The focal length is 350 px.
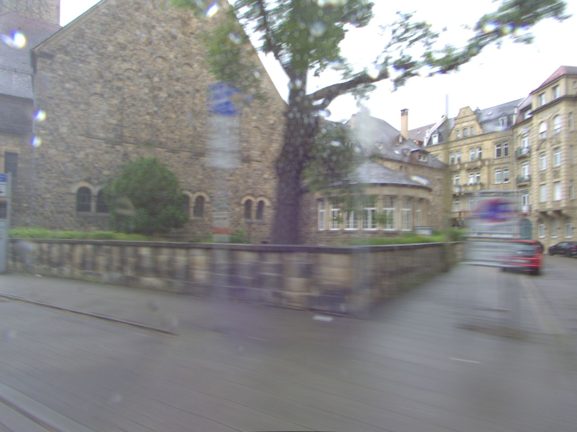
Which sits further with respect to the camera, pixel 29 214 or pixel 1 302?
pixel 29 214

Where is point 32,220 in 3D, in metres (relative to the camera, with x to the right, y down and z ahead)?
(-14.83, 0.24, 20.76)

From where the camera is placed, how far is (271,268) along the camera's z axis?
6.58 m

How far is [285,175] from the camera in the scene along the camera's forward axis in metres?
11.6

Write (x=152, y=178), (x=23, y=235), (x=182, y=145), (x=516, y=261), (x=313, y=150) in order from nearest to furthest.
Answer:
(x=516, y=261)
(x=313, y=150)
(x=23, y=235)
(x=152, y=178)
(x=182, y=145)

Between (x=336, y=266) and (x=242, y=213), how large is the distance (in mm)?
20553

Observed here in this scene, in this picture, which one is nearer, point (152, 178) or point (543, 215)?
point (152, 178)

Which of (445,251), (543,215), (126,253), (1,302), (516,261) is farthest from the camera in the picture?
(543,215)

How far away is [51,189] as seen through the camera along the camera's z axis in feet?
64.4

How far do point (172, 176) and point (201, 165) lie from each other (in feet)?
11.5

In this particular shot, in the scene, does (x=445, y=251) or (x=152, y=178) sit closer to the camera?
(x=445, y=251)

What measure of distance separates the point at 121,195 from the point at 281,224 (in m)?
11.8

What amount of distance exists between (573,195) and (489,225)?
43195mm

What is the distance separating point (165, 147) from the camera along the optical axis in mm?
22986

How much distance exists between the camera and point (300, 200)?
1201 cm

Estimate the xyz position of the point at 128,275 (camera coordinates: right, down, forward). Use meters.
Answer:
(-3.99, 1.42, 8.85)

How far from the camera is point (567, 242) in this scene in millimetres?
39696

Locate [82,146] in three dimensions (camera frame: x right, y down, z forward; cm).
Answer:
(-1177, -380, 2047)

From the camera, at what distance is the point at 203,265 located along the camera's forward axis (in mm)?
7535

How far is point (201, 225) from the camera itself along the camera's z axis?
24230 mm

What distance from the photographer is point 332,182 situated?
13656 mm

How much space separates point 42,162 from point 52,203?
7.24ft

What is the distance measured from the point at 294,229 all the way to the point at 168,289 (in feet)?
16.2
